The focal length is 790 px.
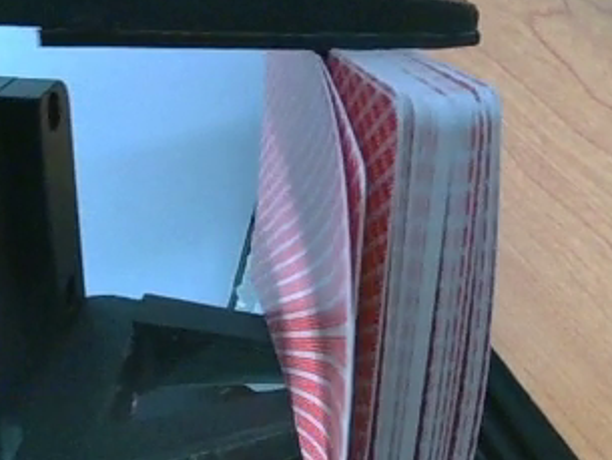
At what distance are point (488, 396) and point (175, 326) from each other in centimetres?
19.3

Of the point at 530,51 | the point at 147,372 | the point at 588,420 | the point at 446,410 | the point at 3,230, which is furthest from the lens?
the point at 530,51

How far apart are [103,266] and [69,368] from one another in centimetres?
46.4

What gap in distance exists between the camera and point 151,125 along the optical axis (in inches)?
21.90

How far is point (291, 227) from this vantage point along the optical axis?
4.77 inches

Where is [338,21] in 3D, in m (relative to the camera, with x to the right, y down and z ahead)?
(0.005, -0.029, 0.110)

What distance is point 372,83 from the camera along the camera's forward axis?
91 millimetres

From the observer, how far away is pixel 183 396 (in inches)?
6.16

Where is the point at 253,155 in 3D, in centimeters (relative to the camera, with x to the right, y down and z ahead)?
(-3.8, -5.5, 58.8)

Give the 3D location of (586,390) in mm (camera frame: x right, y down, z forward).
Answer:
(97, 55, 265)

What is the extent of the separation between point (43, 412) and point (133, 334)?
2.8cm

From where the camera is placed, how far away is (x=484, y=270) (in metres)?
0.092

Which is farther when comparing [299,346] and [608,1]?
[608,1]

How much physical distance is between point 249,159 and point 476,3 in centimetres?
27.3

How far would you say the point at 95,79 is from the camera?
529 millimetres

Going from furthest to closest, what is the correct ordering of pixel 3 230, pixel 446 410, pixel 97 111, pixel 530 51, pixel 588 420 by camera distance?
pixel 97 111, pixel 530 51, pixel 588 420, pixel 3 230, pixel 446 410

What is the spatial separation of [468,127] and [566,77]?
0.732 ft

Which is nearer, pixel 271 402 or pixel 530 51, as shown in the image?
pixel 271 402

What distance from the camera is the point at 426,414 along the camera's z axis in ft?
0.319

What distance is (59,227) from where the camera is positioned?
159mm

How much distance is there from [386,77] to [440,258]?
22mm

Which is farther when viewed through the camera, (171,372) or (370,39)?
(171,372)

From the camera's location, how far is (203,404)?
0.142 metres
